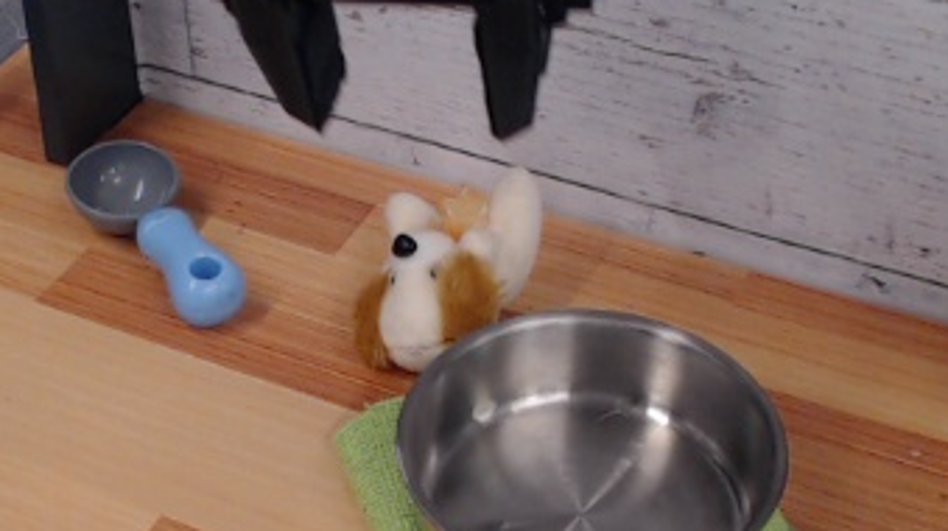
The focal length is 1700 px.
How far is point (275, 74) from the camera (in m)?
0.445
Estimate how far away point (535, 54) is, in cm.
41.8
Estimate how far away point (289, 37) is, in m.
0.432
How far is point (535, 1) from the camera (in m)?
0.407
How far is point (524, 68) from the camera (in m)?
0.421
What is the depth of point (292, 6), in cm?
42.7
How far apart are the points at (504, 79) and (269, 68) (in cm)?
6.3
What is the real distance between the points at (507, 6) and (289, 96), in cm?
7.3
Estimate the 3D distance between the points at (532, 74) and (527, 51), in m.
0.009
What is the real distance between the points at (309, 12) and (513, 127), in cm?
6.2
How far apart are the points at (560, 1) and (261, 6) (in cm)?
7.5
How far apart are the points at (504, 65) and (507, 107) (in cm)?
1.5
